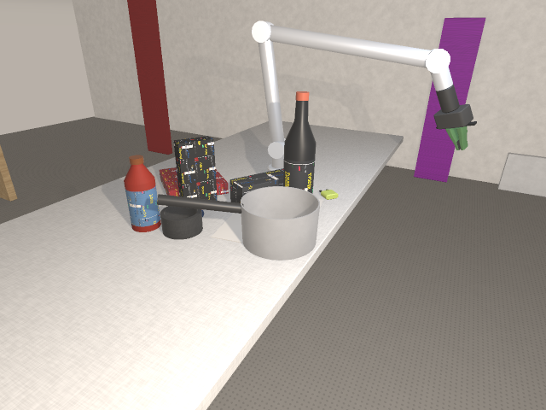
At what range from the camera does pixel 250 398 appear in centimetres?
121.2

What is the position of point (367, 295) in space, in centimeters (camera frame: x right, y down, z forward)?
(45.3, 43.6, 170.4)

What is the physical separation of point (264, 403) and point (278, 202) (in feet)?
2.487

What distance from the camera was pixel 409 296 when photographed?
170.3cm

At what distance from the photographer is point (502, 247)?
2.125m

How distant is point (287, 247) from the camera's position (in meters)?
0.712

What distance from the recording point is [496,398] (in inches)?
48.21

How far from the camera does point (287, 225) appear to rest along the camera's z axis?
0.690 meters

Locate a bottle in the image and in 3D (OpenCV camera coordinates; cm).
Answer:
[142,196], at (-29.1, -1.8, 78.7)

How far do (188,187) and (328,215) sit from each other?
1.200 feet

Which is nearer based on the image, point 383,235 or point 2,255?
point 2,255

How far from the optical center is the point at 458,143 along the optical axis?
37.91 inches

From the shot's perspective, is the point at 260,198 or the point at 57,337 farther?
the point at 260,198

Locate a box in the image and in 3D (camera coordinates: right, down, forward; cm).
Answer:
(196, 167), at (-19.5, -9.5, 90.6)

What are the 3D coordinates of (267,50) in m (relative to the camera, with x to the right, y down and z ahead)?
(-0.016, -0.434, 1.000)

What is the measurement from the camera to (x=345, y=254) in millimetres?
2033

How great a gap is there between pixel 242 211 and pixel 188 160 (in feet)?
0.812

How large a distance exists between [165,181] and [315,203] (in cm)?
47.2

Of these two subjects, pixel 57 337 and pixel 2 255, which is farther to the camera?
pixel 2 255

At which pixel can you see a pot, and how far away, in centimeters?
(264,230), 70.1 centimeters
